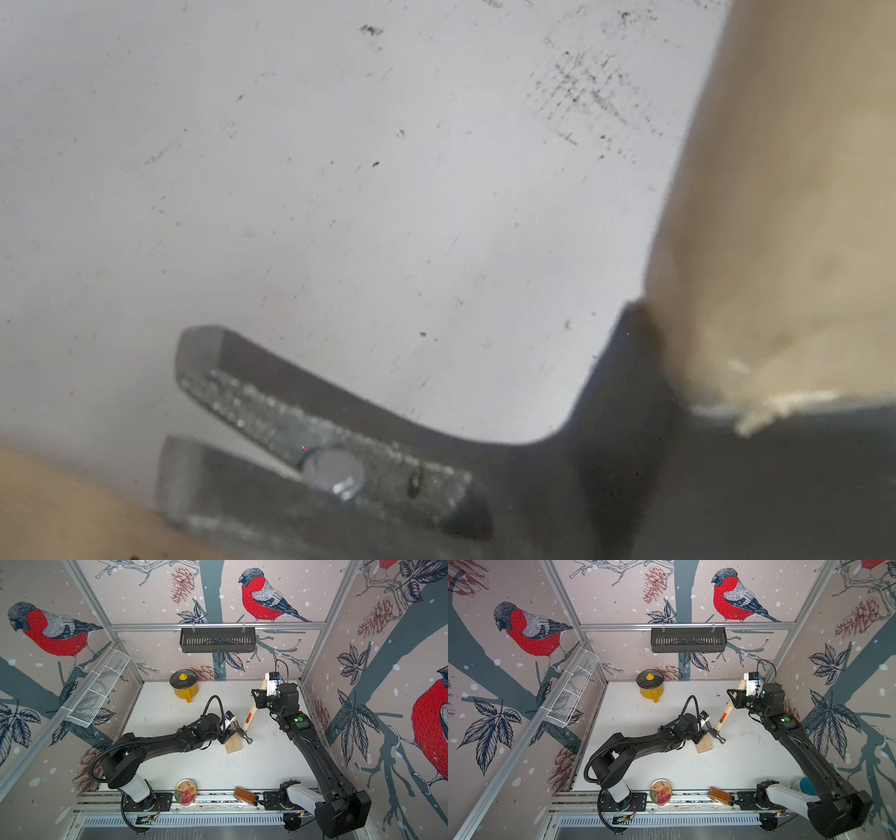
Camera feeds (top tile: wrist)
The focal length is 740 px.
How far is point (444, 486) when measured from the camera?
0.097 metres

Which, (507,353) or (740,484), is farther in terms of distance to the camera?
(507,353)

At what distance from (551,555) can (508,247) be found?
185 mm

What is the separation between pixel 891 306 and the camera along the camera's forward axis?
0.077 meters

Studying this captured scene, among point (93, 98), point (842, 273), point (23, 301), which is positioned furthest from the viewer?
point (93, 98)

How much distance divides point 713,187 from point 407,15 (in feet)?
0.870

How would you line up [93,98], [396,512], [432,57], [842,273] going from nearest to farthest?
[842,273] < [396,512] < [93,98] < [432,57]

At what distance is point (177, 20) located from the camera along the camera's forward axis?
0.957ft

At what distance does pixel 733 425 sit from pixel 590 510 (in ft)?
0.071

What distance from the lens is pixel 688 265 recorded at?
79mm

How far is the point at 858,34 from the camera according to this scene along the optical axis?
64 millimetres

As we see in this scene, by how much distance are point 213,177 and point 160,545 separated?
0.135m

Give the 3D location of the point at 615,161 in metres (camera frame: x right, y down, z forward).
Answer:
(0.060, -0.043, 0.302)

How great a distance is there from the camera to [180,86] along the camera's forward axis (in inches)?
10.88

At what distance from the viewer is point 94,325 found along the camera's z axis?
224 millimetres

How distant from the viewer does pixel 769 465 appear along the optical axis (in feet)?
0.283

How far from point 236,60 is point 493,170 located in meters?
0.109

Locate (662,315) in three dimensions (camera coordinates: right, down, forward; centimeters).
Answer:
(2.2, 0.3, 8.4)

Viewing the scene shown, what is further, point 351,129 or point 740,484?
point 351,129

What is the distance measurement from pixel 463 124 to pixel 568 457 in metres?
0.210

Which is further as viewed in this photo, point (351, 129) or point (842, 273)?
point (351, 129)

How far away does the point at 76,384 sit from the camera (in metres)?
0.214

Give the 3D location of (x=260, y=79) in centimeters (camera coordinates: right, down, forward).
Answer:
(-7.5, -7.4, 28.5)
